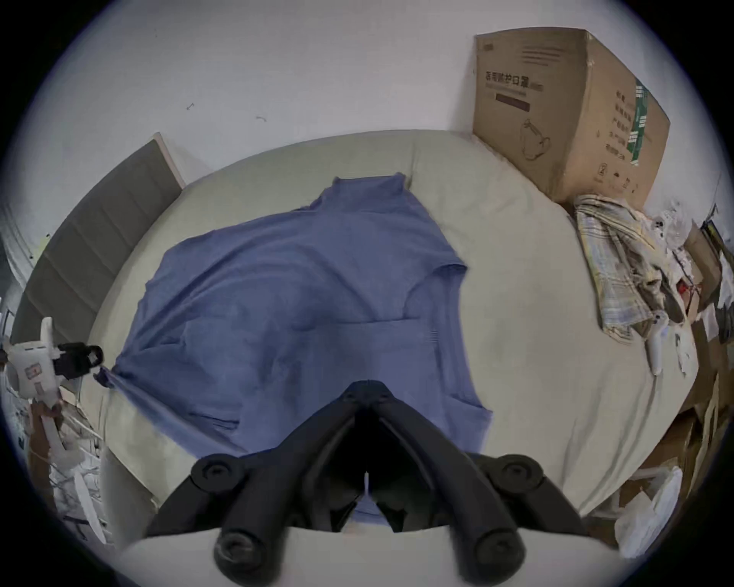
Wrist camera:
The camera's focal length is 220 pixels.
[request] Tell me if pixel 441,356 is nearer to the camera than 0.41 m.
[reply] Yes
[request] I'd like to know which is nearer the camera: pixel 534,170 or pixel 402,242.
[reply] Pixel 402,242
[request] I'm wondering how far pixel 436,223 is from pixel 320,356.
[reply] Approx. 0.272 m
[request] What is the depth value of pixel 320,356?
[reply] Approx. 0.226 m
[request] Find the distance between pixel 263,159 and the camera.
[reply] Approx. 0.702 m
